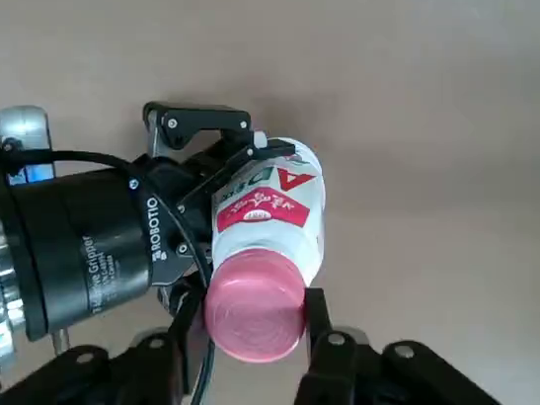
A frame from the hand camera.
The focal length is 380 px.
- what is distance of the tiny round pink screw cap located at (253,303) to the camera
Report lengths in centimetres.
- 14.3 centimetres
